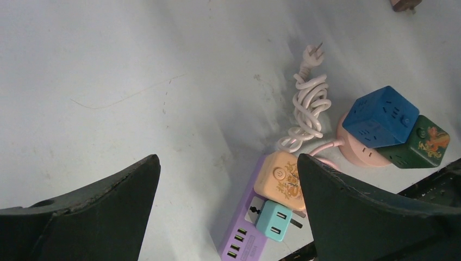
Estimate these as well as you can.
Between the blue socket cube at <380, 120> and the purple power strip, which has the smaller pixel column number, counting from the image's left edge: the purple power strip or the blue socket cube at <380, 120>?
the purple power strip
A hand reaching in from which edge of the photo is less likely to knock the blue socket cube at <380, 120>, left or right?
left
